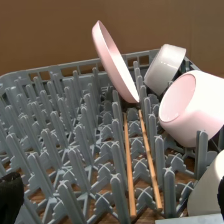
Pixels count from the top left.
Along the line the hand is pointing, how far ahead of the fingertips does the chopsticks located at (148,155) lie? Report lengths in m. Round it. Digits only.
0.18

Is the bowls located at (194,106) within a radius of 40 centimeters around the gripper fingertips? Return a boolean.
True

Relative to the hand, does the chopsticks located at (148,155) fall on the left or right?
right

